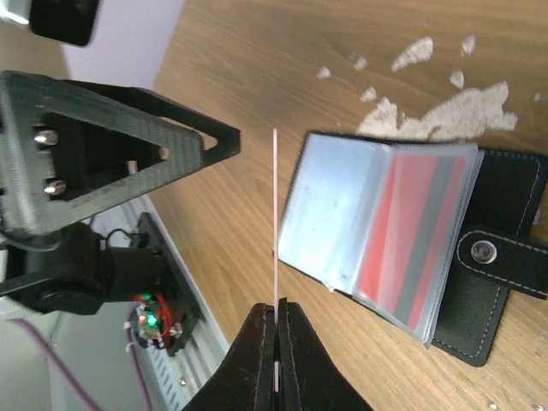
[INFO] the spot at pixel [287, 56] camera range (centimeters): 29.8
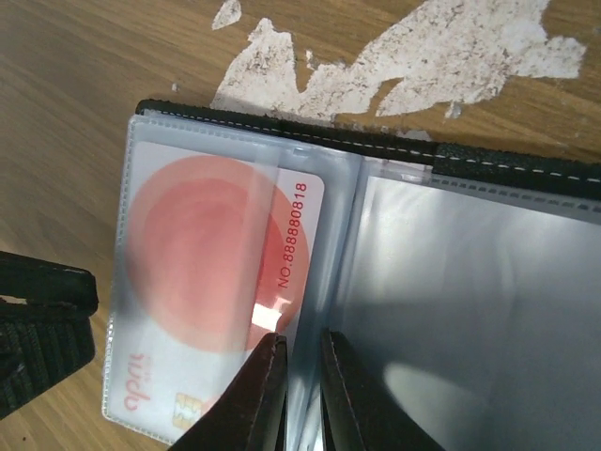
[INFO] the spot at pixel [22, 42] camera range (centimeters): 16.1
